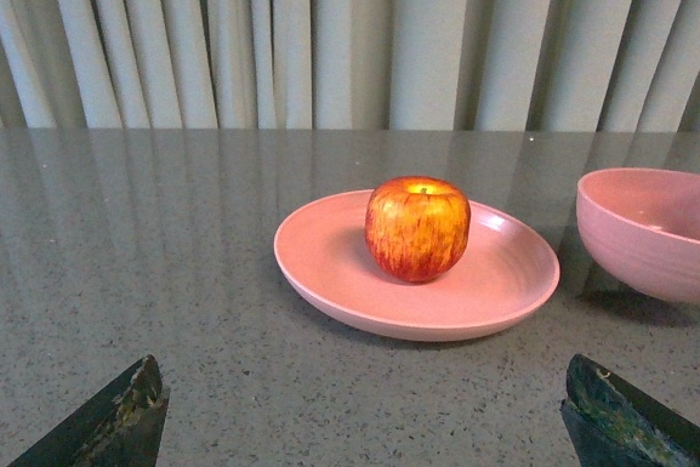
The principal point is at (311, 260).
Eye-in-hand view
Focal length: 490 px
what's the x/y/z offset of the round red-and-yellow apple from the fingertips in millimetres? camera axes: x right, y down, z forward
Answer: 55, -48, 190
